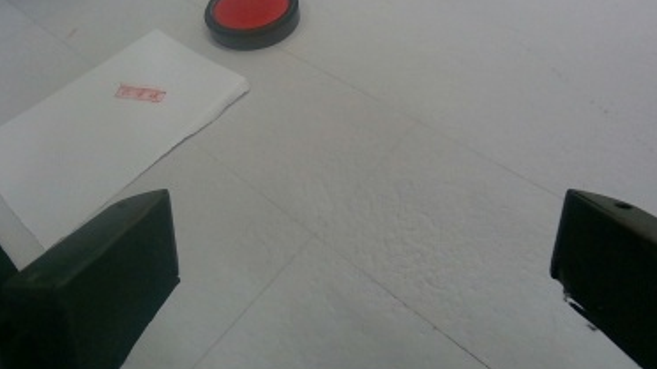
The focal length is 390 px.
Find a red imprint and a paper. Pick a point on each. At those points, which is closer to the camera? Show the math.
Red imprint: pixel (129, 92), depth ~ 25.5 cm
Paper: pixel (64, 156), depth ~ 23.0 cm
Depths: 23.0 < 25.5
Closer: paper
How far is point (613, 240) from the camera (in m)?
0.073
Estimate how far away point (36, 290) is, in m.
0.053
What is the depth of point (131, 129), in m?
0.237
